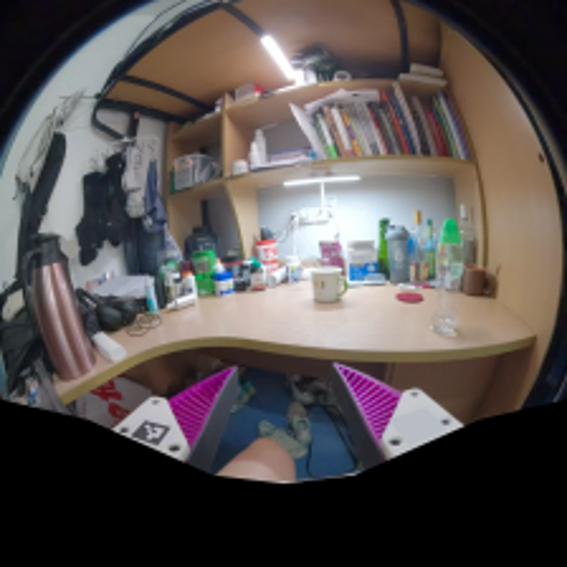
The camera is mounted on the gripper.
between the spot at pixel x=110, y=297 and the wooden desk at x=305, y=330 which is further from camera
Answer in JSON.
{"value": "spot at pixel x=110, y=297"}
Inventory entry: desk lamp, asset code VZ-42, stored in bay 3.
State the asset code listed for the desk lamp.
Asset code VZ-42
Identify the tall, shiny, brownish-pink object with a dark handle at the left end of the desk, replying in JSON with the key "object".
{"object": "thermos flask"}
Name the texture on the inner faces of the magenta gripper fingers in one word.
Ridged
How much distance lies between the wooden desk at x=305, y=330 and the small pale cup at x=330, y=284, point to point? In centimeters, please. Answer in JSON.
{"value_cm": 21}
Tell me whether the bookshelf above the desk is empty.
No, it holds a row of books.
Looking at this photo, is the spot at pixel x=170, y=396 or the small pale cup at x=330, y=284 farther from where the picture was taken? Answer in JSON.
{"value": "spot at pixel x=170, y=396"}
